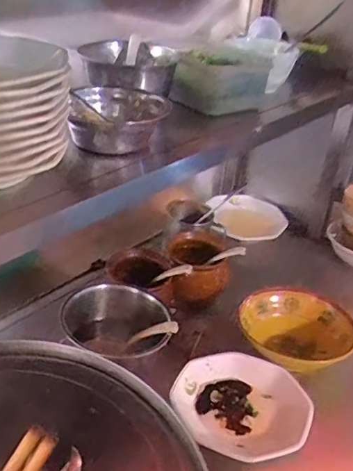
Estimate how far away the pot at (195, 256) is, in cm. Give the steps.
Edge pixels: (198, 230), (198, 303)
Actual span ≈ 12.8 cm
Apparent span = 303 - 230 = 73 px
Focal length ≈ 520 px
Distance = focal length * actual span / apparent span = 520 * 12.8 / 73 = 91.2 cm
